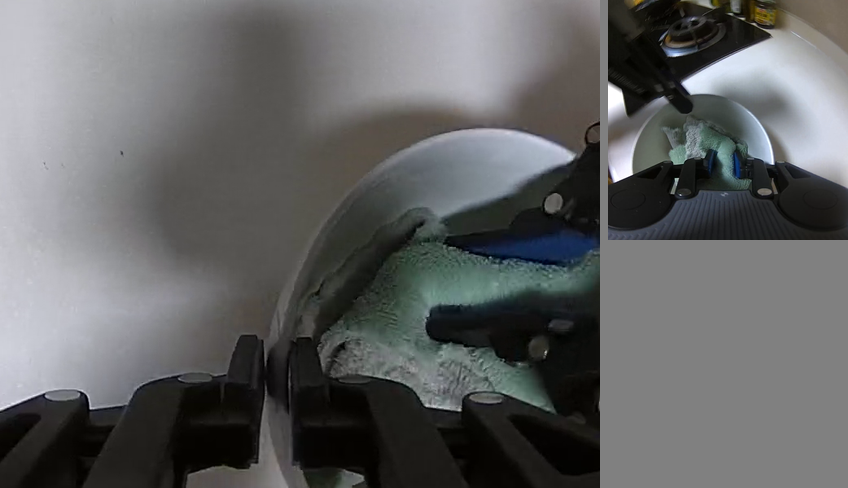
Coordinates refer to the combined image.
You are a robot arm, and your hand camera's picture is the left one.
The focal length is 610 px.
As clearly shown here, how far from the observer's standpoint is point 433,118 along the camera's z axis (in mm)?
269

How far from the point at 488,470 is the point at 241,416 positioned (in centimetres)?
4.1

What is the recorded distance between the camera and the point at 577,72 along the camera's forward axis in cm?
30.6

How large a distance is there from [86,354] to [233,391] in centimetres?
12.0

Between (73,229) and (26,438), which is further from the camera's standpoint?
(73,229)

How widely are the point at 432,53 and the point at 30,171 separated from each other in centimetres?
18.8

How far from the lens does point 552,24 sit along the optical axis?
1.007 ft

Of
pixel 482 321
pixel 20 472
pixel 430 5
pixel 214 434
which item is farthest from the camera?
pixel 430 5

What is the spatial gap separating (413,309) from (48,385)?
0.13 metres

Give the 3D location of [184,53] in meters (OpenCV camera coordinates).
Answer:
(-0.047, -0.078, 0.239)

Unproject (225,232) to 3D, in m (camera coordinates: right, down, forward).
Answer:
(-0.028, -0.004, 0.230)

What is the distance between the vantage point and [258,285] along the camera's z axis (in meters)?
0.23

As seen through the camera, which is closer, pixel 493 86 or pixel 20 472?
pixel 20 472

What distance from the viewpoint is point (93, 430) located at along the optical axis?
0.09 metres

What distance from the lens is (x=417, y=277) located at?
8.05 inches

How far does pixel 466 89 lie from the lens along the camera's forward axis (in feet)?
0.91

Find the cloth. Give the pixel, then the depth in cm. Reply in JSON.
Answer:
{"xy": [406, 294], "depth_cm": 20.2}

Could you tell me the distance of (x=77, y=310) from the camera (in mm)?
207
